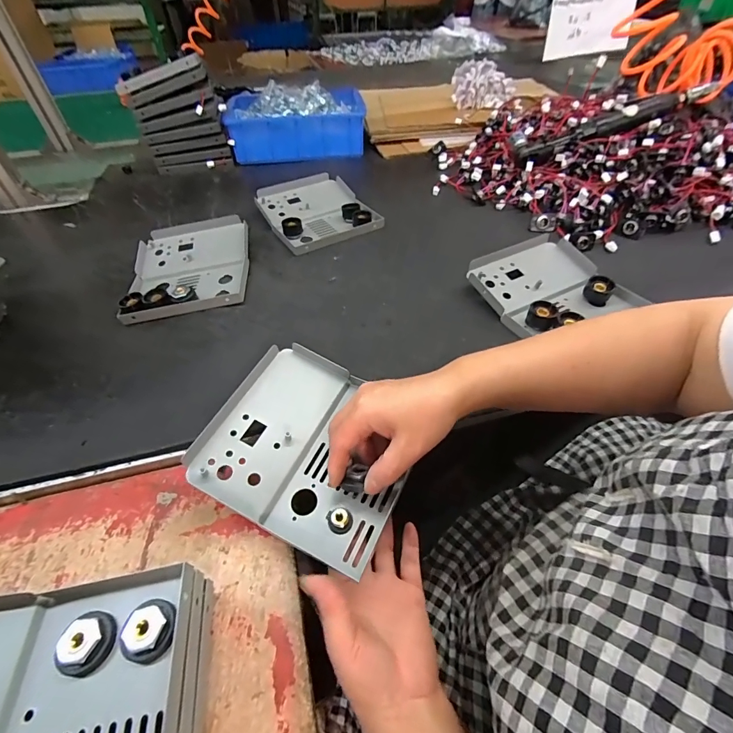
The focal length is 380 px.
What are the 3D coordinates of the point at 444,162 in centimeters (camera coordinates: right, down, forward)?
(15.9, -41.6, 77.6)

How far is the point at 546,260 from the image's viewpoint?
50.7 centimetres

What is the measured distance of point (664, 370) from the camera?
276 millimetres

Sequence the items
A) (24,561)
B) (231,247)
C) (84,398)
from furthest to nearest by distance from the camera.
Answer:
(231,247) > (84,398) > (24,561)

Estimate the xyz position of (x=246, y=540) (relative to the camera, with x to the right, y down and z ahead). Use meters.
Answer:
(-0.097, 0.141, 0.308)

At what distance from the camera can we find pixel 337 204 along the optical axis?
648 mm

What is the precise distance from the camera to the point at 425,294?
1.622ft

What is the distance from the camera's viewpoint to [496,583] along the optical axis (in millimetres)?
350

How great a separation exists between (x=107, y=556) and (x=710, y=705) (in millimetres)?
371

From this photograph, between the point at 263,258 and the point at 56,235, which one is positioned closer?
the point at 263,258

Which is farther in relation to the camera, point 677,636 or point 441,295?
point 441,295

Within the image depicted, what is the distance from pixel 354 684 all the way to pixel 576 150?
79.0cm

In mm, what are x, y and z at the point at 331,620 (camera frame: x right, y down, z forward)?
(-22, 163, 245)

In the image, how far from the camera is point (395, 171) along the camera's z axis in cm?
79.9

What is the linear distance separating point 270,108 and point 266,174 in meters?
0.156

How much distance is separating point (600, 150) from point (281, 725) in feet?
2.760

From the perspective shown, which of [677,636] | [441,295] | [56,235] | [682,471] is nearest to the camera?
[677,636]

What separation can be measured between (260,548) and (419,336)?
264mm

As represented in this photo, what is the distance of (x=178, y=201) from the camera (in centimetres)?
73.7

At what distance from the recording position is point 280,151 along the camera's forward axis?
82.8 cm

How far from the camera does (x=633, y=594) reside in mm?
186

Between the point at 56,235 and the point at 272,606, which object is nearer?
the point at 272,606

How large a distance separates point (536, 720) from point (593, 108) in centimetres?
86.2
